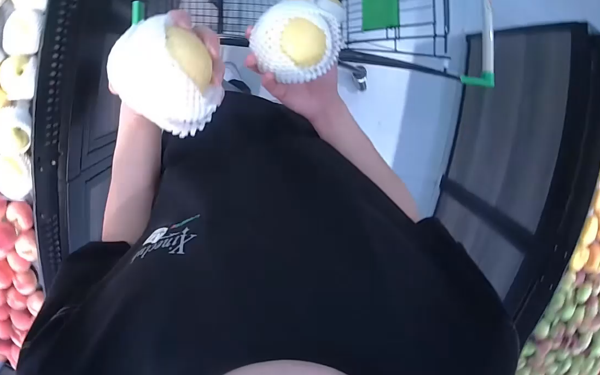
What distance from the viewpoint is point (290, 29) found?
34.6cm

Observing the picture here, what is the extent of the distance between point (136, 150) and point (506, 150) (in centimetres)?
147.0

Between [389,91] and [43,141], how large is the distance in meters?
1.501

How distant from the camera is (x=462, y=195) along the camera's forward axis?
5.197 ft

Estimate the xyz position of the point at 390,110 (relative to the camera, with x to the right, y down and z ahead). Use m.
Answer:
(0.471, -0.376, 1.647)

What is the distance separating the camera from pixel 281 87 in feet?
1.448

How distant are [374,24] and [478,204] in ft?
3.391

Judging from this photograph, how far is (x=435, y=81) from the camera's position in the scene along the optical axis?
161.8 cm

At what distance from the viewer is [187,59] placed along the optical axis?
0.847ft

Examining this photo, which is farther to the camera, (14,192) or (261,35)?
(14,192)

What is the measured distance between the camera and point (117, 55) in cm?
24.3

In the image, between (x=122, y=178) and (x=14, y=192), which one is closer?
(x=122, y=178)

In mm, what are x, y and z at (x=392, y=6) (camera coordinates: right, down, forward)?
(276, -476, 799)

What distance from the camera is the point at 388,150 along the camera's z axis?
5.717 feet

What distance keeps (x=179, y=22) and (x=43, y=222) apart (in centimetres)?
63.2

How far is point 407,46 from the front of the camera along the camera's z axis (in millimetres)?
797

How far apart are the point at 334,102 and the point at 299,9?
151mm

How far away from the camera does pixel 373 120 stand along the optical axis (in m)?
1.635

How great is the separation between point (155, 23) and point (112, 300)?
237 millimetres

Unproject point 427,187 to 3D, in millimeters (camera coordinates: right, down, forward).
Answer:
(725, 14, 1818)
